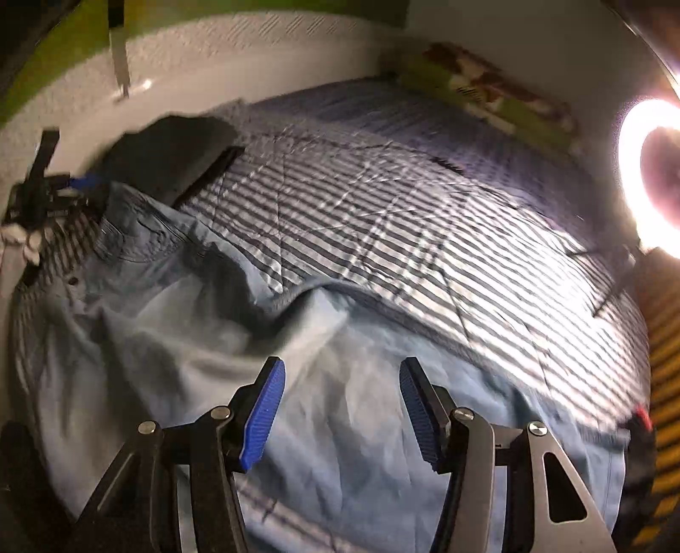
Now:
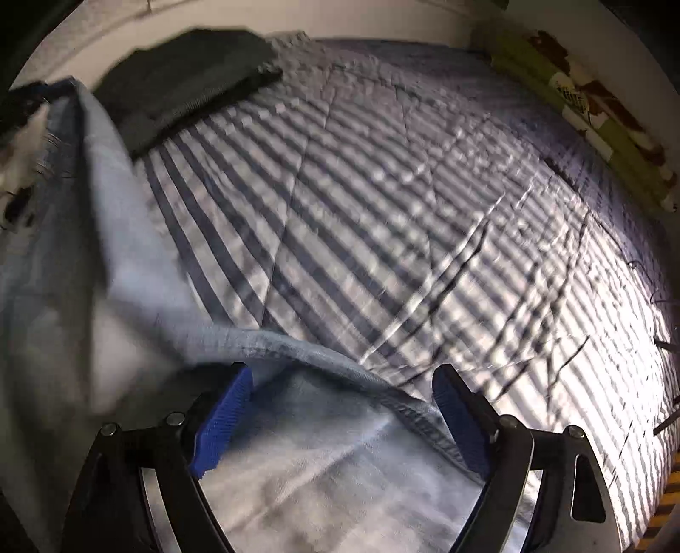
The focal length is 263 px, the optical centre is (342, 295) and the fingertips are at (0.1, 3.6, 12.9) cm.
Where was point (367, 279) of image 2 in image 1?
[328, 254]
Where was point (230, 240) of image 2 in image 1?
[254, 252]
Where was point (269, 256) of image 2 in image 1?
[277, 255]
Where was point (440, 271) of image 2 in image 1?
[363, 242]
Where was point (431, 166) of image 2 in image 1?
[350, 192]
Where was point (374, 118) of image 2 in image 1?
[312, 170]
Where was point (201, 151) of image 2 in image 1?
[212, 208]
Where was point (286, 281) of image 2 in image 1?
[289, 263]
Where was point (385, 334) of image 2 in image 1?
[342, 274]
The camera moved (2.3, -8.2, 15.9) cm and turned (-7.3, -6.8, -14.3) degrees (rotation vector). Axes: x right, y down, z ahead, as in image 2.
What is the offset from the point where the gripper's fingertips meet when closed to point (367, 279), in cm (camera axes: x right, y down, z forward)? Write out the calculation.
In image 1: (328, 254)
Lens distortion: small
With the camera's turn undone = (328, 254) rotated by (7.3, 6.8, 14.3) degrees = (374, 221)
Disparity in y = 221 - 279 = -58 px
Pixels from centre = 221 - 295 = -74 px
Depth = (focal length × move down - pixels from centre × move ahead) / disparity = (263 × (-8.2) - (-74) × 15.9) / (-58) = (-2156.6 - (-1176.6)) / (-58) = -980 / (-58) = 16.9 cm
Right of the camera = (x - centre x) × depth / focal length = (367 - 342) × 16.9 / 263 = 1.6 cm
Down from the camera = (y - centre y) × depth / focal length = (279 - 295) × 16.9 / 263 = -1.0 cm
Offset = (right, down, depth) - fingertips = (1.6, -1.0, 16.9) - (0.1, 3.6, 12.9) = (1.5, -4.6, 4.0) cm
Is that point where the fingertips would close? no
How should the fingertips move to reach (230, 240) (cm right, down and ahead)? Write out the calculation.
In image 1: (254, 252)
Lens distortion: small
With the camera's turn undone = (254, 252) rotated by (7.3, 6.8, 14.3) degrees = (302, 202)
Disparity in x = 302 - 230 = 72 px
Pixels from centre = 302 - 342 = -40 px
Depth = (focal length × move right - pixels from centre × move ahead) / disparity = (263 × 2.3 - (-40) × 15.9) / 72 = (604.9 - (-636)) / 72 = 1240.9 / 72 = 17.2 cm
Right of the camera ≈ -8.0 cm
Down from the camera ≈ -3.9 cm
Offset = (right, down, depth) - fingertips = (-8.0, -3.9, 17.2) - (0.1, 3.6, 12.9) = (-8.1, -7.5, 4.3) cm
Is that point where the fingertips would close? no
